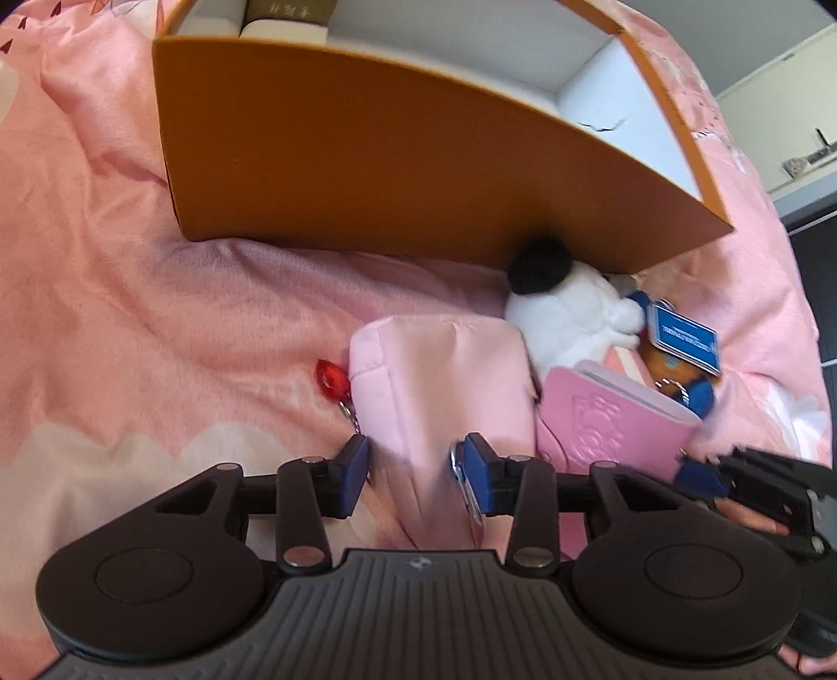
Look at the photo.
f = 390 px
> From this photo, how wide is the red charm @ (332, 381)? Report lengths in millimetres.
14 mm.
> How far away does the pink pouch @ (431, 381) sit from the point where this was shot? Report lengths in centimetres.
15.9 cm.
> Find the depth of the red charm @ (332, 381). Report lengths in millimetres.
165 mm.
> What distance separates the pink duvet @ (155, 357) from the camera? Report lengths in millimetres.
130 mm.
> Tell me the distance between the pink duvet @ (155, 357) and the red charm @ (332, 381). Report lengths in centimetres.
7.7 cm.
